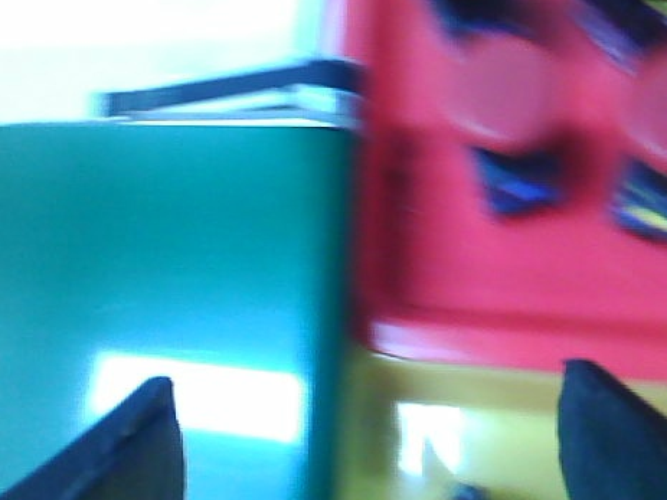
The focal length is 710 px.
- Tell me if pixel (x=424, y=182) is farther away than pixel (x=2, y=244). Answer in JSON.
- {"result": true}
- Which is the more faraway one, pixel (x=435, y=81) or pixel (x=58, y=212)? Answer in JSON.
- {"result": "pixel (x=435, y=81)"}
- I want to know how far pixel (x=68, y=371) is from pixel (x=321, y=105). I need it in mm. Answer in JSON.
- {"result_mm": 120}
- Is pixel (x=615, y=264) more than 440 millimetres from where the picture was taken? Answer in JSON.
- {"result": false}
- Please tell me the depth of pixel (x=321, y=105) as seen from the camera. I need it in mm. Answer in JSON.
- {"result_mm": 240}
- How far off is pixel (x=68, y=371) from whoever took this picture (mm)? Answer in JSON.
- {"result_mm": 236}
- How far is pixel (x=615, y=264) to pixel (x=424, y=182) (mm)? Answer in JSON.
- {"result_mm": 83}
